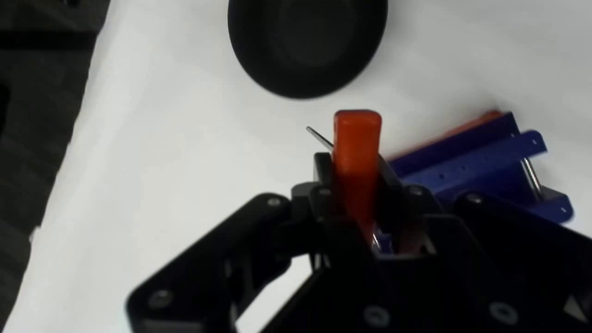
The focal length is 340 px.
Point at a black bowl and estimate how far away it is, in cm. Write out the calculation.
Location: (305, 42)
Endpoints: (233, 49), (376, 49)
Apparent size = 376 - 233 = 143 px
Actual size ~ 16.2 cm
Depth = focal length * actual size / apparent size = 340 * 16.2 / 143 = 38.5 cm
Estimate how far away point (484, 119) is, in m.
0.382
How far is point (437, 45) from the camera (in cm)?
40.0
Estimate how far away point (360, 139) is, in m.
0.141
